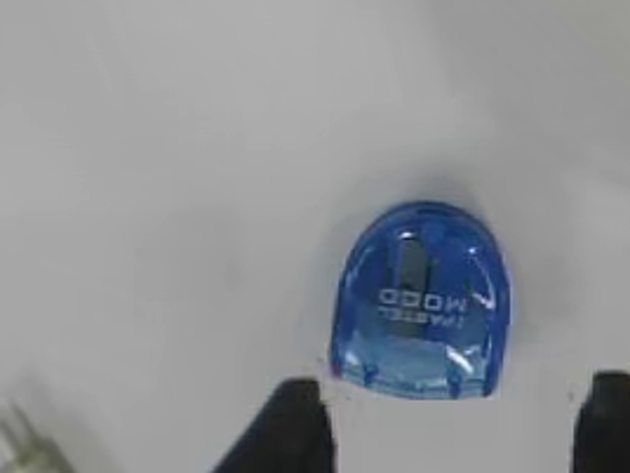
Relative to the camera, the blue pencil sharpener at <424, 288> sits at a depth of 23.7 centimetres.
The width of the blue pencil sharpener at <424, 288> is 3.5 centimetres.
